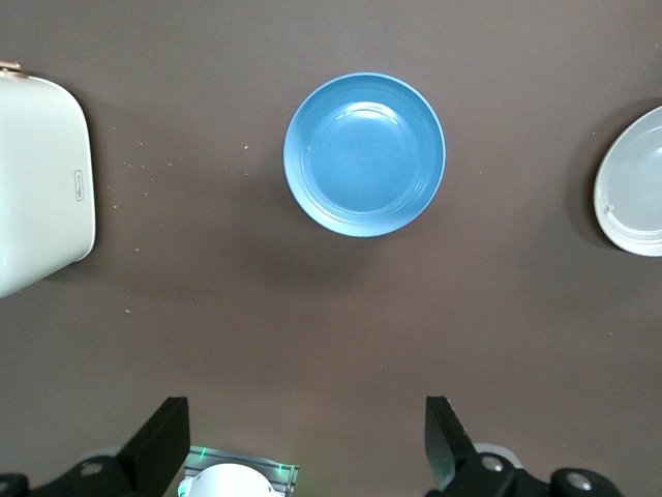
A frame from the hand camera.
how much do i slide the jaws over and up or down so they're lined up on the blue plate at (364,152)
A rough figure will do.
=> 2 in right and 6 in up
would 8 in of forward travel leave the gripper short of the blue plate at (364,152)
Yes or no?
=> yes
